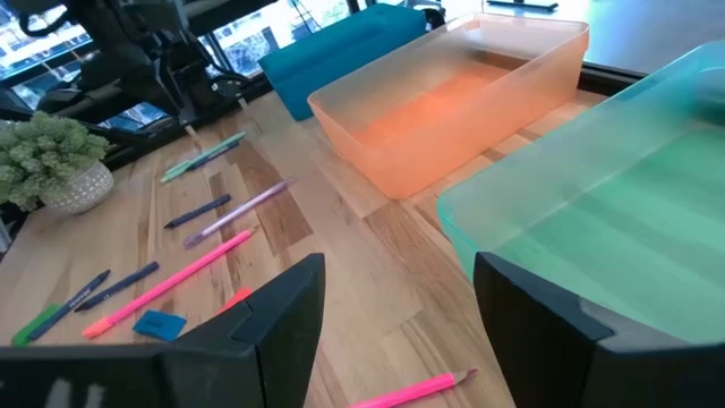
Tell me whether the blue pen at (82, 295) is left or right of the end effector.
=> left
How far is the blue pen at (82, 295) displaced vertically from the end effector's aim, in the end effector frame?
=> 17.4 cm down
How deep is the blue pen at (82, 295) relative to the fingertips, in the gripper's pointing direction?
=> ~23.7 cm
